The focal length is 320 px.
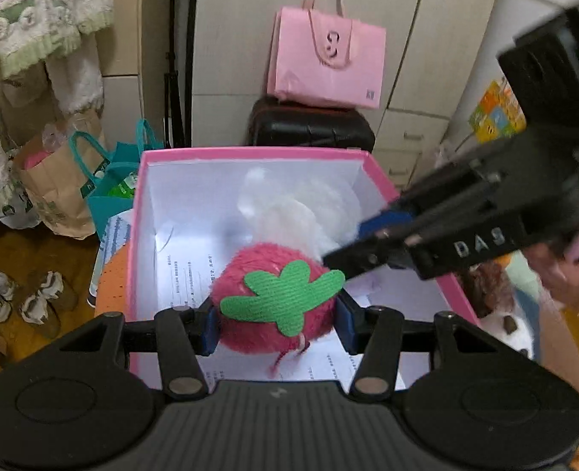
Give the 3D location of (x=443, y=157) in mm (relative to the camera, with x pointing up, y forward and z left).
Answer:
(315, 1179, -643)

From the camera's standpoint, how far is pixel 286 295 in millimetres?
122

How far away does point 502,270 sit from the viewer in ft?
0.92

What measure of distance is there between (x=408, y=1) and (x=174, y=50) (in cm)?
79.7

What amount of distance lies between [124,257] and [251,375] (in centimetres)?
16.8

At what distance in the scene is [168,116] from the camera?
109.3cm

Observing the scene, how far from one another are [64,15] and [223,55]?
0.48 meters

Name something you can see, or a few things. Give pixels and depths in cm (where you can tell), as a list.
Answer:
- open pink box [256,154]: 25.6 cm
- pink plush strawberry [273,298]: 12.0 cm
- brown plush [494,293]: 27.0 cm
- pink bag [328,64]: 76.6 cm
- pouf [303,208]
- black suitcase [311,129]: 81.6 cm

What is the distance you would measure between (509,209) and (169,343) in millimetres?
126

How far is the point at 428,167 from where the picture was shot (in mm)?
1222

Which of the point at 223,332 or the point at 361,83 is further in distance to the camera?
the point at 361,83

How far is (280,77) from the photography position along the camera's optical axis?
0.76m

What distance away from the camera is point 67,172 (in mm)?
710

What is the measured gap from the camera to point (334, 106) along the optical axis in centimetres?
86.8

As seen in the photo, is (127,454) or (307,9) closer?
(127,454)

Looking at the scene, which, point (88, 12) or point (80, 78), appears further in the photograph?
point (80, 78)

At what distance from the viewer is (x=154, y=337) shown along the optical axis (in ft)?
0.30

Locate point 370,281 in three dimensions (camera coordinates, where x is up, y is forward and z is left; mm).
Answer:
(-44, 291, -77)
